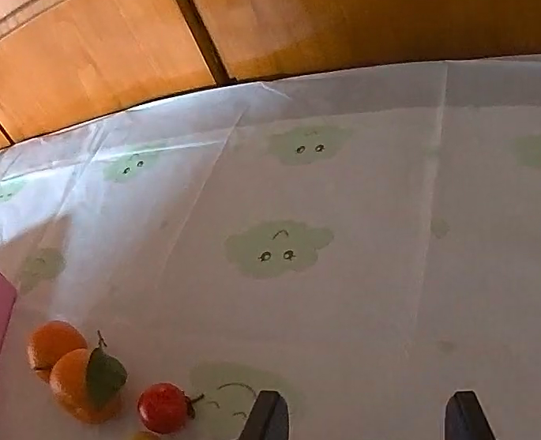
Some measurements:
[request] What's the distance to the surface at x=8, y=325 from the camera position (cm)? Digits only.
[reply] 34.2
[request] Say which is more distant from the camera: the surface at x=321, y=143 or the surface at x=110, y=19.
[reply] surface at x=110, y=19
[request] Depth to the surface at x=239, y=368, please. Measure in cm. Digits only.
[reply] 24.5
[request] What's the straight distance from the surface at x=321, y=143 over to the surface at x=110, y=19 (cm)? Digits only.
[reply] 27.3
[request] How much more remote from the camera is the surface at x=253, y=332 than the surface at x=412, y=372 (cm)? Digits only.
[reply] 4.9
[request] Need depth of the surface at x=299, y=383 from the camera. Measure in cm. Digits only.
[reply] 22.7
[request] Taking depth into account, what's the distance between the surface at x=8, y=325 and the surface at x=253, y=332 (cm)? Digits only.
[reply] 22.1
